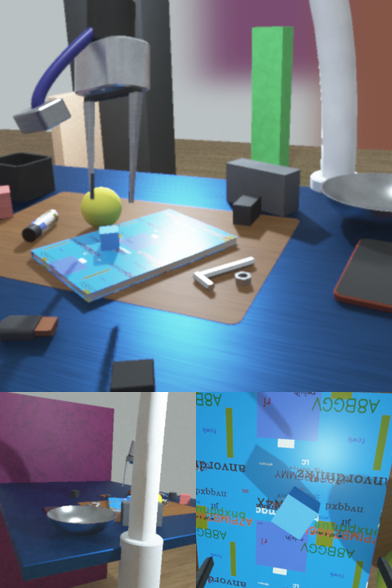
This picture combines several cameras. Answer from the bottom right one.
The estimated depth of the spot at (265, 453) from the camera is 6 inches.
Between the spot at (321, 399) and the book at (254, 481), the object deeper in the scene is the book at (254, 481).
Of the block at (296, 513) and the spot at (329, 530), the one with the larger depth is the spot at (329, 530).
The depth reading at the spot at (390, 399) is 5 inches.
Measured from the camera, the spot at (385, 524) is 6 inches away.
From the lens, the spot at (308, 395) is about 6 inches away.
